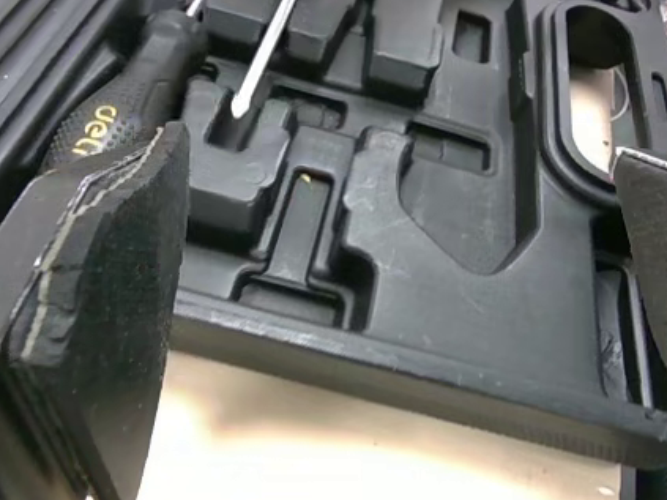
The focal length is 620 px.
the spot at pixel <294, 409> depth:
15 centimeters.
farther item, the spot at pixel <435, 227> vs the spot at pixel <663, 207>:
The spot at pixel <435, 227>.
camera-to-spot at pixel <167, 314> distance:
9 centimeters.
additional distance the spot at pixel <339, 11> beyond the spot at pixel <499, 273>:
5 centimeters.
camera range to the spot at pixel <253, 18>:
20 centimeters.
